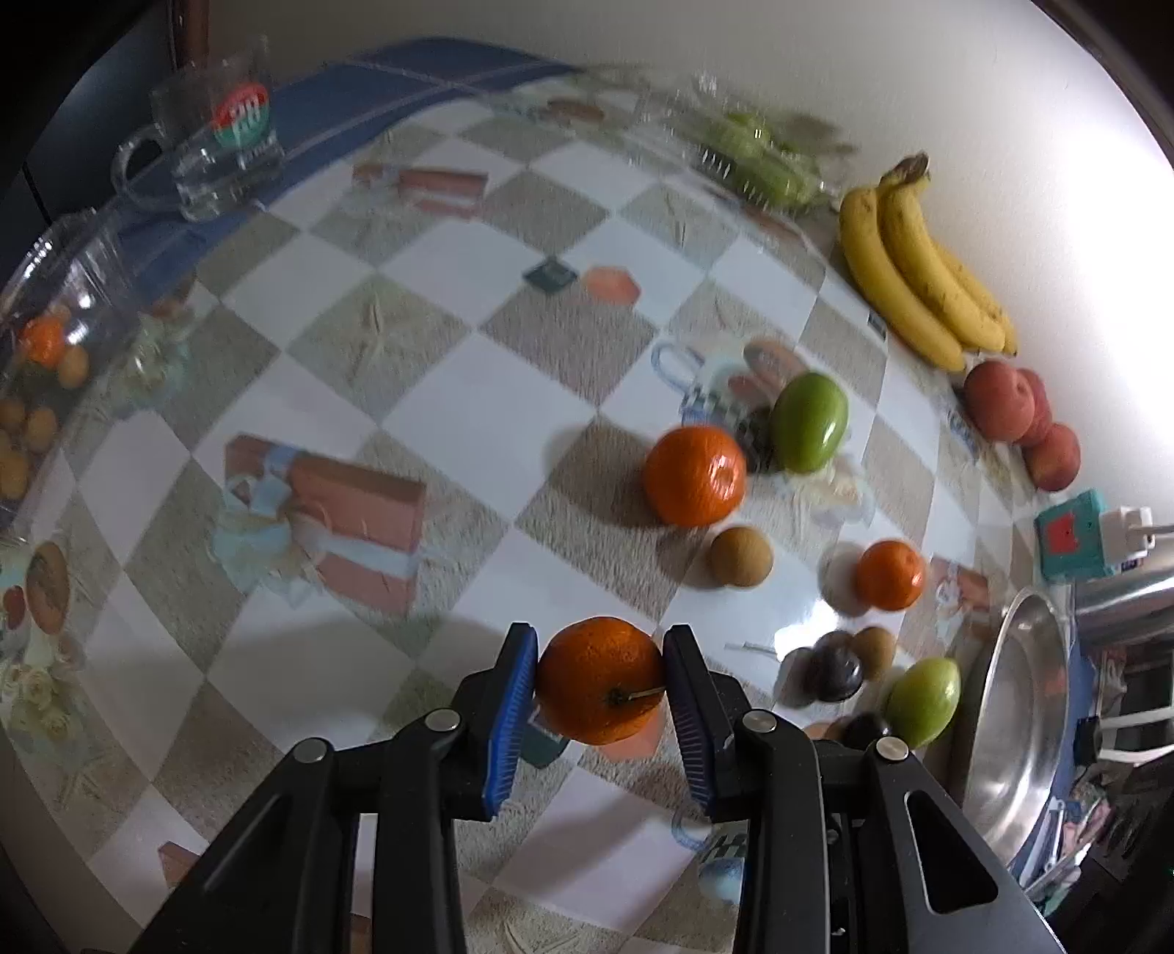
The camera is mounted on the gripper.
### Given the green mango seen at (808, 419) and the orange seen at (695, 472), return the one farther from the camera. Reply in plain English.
The green mango is deeper.

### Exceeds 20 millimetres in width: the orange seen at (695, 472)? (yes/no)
yes

